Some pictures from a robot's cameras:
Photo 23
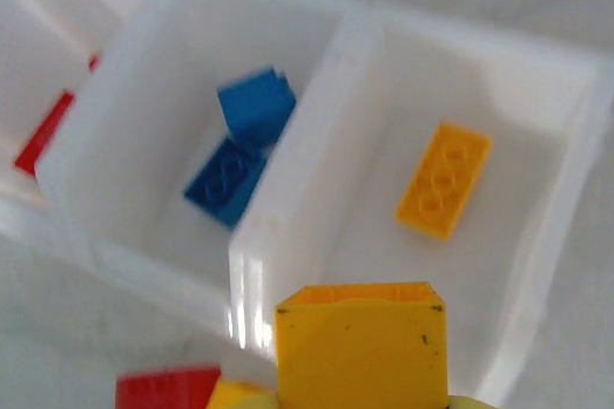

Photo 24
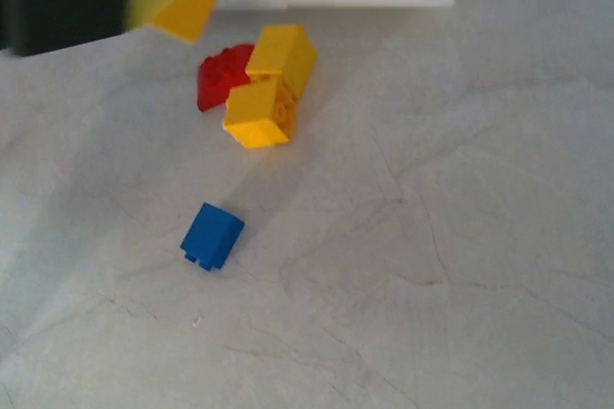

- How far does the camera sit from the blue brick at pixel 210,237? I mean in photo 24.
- roughly 30.7 cm
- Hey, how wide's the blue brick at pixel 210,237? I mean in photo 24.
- roughly 3.5 cm
